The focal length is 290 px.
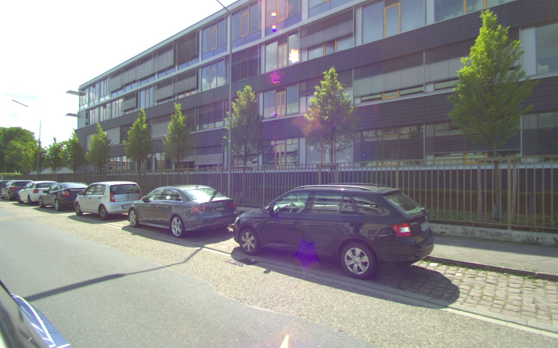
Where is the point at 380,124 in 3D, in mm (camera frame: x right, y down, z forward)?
(5799, -2798, 16999)

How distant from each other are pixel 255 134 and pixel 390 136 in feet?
26.6

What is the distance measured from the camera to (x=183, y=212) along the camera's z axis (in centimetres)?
778

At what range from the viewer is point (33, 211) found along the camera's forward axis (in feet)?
42.6

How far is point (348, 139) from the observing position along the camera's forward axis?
1134 cm

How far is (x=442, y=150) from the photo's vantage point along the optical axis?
15156 millimetres

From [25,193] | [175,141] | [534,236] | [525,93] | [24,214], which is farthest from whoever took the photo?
[25,193]

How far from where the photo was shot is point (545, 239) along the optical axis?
21.0ft

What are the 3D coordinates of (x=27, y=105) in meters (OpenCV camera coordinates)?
(-25.45, -6.79, 29.39)

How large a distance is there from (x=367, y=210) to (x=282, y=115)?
56.8 feet

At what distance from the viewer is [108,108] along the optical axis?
40.5 metres

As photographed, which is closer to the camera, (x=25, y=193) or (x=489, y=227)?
(x=489, y=227)

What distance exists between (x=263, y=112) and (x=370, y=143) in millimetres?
6805

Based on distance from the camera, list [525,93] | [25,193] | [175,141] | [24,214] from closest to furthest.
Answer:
[525,93], [24,214], [175,141], [25,193]

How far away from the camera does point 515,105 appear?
7.85 metres

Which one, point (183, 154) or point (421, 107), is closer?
point (421, 107)

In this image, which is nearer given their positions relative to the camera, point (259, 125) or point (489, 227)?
point (489, 227)

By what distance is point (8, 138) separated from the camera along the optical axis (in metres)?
76.7

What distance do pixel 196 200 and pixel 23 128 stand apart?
96.6 meters

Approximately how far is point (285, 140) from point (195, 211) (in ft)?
47.2

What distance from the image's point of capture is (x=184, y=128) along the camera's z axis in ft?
58.8

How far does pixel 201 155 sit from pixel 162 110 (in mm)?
8276

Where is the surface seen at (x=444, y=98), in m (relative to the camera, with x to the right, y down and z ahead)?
(8.33, -3.71, 14.96)
